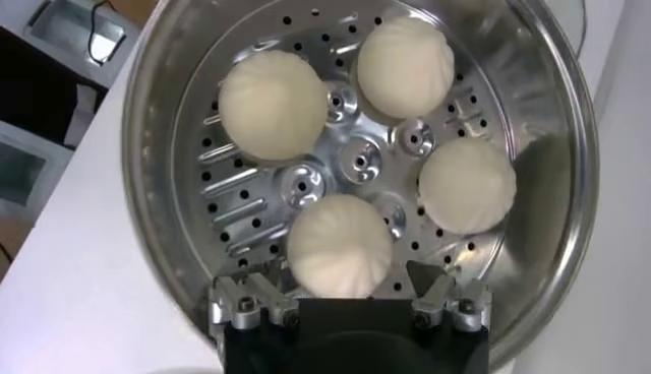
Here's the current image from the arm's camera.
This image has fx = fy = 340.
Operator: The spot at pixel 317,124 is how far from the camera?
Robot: About 0.243m.
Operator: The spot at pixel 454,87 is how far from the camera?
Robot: About 0.290m.
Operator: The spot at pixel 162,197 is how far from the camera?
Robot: About 0.209m.
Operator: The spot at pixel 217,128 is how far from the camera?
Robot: About 0.246m.
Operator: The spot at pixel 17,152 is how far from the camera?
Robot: About 0.790m.
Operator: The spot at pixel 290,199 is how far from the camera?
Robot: About 0.255m.
